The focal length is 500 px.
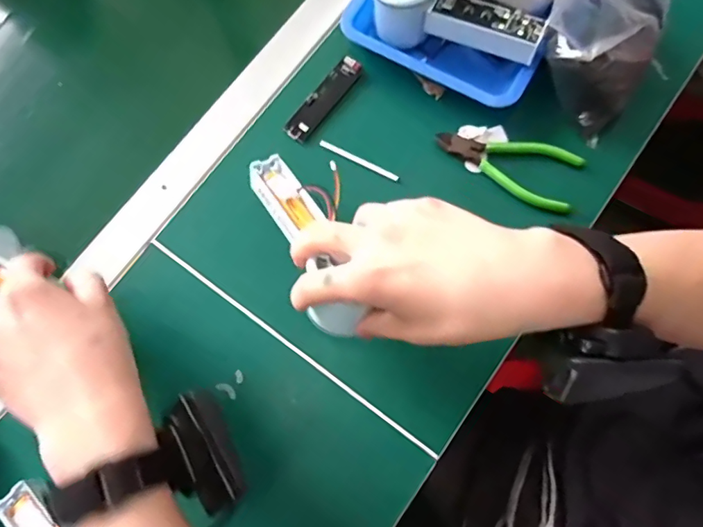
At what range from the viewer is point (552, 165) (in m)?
0.440

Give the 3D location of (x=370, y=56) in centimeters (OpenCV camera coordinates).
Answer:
(1.7, -19.0, 45.6)

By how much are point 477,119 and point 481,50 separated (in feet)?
0.192

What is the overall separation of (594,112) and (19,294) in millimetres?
457

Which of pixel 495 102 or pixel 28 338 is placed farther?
pixel 495 102

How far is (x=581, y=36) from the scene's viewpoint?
36.3 cm

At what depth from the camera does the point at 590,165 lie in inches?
17.31

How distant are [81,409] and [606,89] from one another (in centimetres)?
44.7

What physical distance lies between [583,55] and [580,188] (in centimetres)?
10.9

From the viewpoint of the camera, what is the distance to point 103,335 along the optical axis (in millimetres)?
297

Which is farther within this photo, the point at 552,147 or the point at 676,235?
the point at 552,147

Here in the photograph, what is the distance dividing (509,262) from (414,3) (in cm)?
26.0

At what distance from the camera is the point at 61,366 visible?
0.904ft

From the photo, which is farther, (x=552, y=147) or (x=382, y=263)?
(x=552, y=147)

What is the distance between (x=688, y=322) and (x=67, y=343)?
1.216ft

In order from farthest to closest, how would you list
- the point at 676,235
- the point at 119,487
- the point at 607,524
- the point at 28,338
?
the point at 607,524, the point at 676,235, the point at 28,338, the point at 119,487

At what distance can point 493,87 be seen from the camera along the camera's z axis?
0.468 metres

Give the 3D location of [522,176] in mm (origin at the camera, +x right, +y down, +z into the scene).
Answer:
(148, -76, 435)

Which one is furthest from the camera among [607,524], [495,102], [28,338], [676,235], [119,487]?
[495,102]

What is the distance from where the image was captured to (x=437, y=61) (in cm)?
47.0

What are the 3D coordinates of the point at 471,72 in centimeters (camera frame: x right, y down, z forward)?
(11.2, -17.9, 46.8)

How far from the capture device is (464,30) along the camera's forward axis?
0.425m

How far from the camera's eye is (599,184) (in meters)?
0.436
